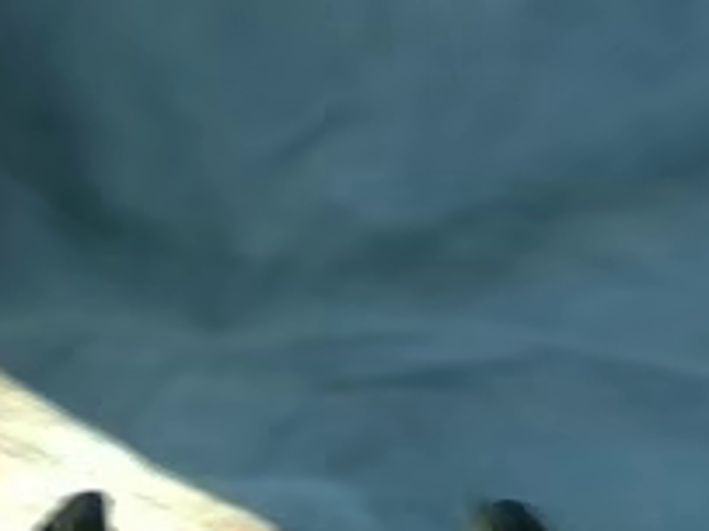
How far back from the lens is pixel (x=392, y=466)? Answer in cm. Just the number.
23.1

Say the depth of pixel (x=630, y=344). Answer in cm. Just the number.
21.0

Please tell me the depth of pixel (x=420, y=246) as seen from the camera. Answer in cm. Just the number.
21.8

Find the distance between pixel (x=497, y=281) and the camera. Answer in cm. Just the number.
21.5

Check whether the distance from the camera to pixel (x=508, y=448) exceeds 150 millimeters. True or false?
True

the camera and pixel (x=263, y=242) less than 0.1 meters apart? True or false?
False

